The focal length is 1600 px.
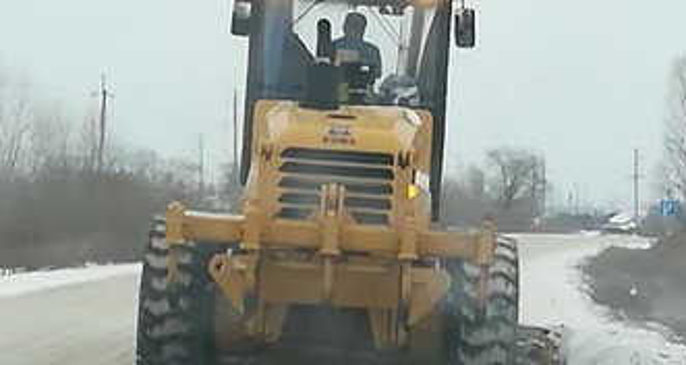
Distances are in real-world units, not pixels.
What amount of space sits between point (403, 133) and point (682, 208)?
145 feet

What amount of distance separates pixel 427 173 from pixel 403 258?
2029 mm

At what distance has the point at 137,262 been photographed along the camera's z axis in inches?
2350

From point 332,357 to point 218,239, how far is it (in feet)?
4.85

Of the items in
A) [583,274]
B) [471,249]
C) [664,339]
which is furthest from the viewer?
[583,274]

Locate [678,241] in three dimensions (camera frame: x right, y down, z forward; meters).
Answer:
(11.05, 1.94, 52.56)

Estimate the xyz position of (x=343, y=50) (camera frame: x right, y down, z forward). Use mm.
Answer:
(0, -1184, 14372)

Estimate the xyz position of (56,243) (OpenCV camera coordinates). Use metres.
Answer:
(-10.46, 2.24, 58.62)

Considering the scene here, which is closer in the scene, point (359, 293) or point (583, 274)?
point (359, 293)

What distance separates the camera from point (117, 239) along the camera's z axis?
205 feet

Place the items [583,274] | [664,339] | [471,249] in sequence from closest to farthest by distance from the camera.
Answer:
[471,249] → [664,339] → [583,274]

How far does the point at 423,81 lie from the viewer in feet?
47.2

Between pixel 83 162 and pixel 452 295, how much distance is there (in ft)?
184

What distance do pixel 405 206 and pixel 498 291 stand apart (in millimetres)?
992

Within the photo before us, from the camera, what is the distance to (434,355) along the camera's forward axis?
13025mm

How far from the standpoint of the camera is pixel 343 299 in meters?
12.4

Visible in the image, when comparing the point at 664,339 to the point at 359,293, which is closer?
the point at 359,293

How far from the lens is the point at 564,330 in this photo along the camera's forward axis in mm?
17123

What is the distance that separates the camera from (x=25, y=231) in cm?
5837

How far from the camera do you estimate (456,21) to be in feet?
47.0

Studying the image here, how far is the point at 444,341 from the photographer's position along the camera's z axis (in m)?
13.0

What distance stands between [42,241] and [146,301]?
46.5 meters

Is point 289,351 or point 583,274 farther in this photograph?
point 583,274
